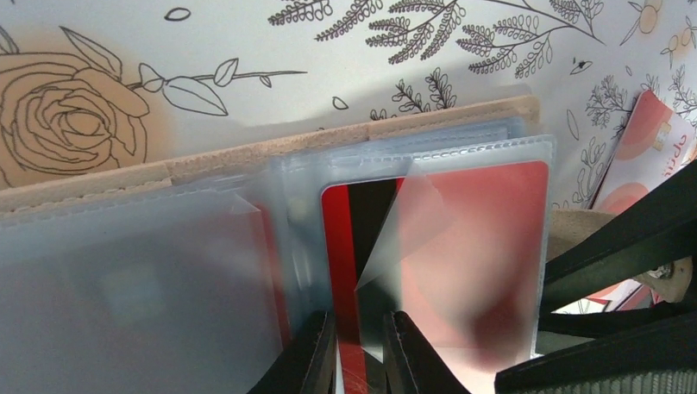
please estimate depth for point (526, 256)
I need it in centimetres.
9.2 cm
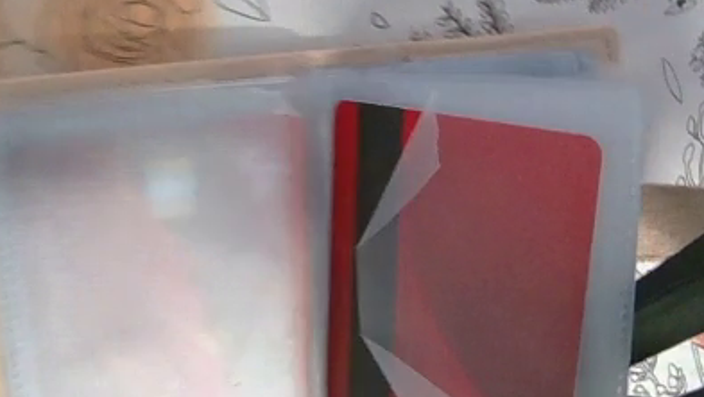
please estimate depth for point (418, 165)
I need it in centimetres.
13.9 cm
